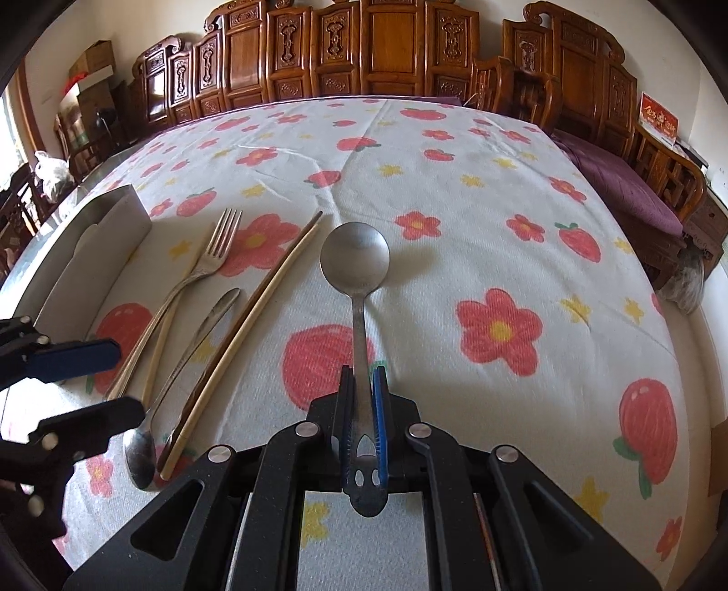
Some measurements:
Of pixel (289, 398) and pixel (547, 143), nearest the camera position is pixel (289, 398).
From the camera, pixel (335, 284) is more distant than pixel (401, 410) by 2.8 inches.
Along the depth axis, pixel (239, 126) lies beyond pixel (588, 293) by 10.4 inches.
